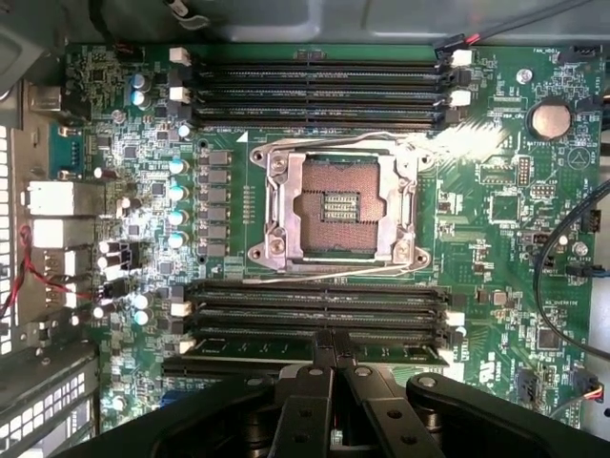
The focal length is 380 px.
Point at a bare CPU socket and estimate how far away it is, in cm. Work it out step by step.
Position in the image: (335, 209)
Opposite edges: (268, 206), (414, 204)
Span in the image = sqrt((414 - 268)^2 + (206 - 204)^2) = 146 px
True span: about 8.0 cm
Depth = focal length * true span / span in the image = 380 * 8.0 / 146 = 20.8 cm
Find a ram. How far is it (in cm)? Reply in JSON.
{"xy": [286, 350], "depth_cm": 20.1}
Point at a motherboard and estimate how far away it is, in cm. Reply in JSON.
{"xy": [495, 218], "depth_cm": 20.9}
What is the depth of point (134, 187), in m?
0.218
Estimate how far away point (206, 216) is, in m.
0.215
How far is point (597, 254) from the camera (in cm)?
20.6
